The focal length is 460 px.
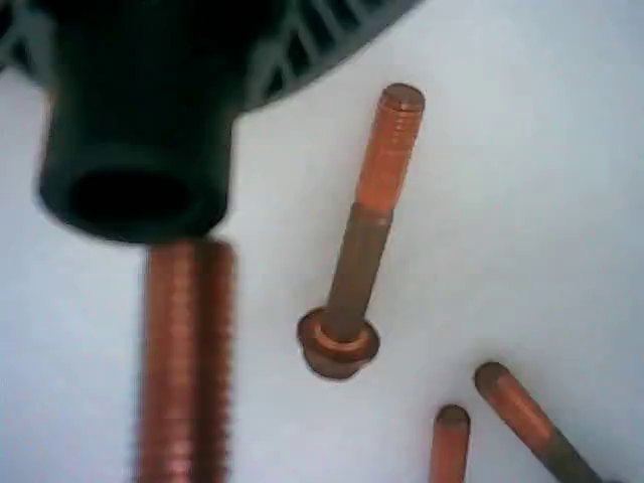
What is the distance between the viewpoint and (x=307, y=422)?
0.628ft

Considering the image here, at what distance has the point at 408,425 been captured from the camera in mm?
190

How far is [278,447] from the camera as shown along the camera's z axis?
0.189 metres

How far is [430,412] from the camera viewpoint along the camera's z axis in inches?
7.45

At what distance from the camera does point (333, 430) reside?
0.625 feet

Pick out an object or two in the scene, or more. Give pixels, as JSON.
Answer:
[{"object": "black sleeve", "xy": [131, 165]}]
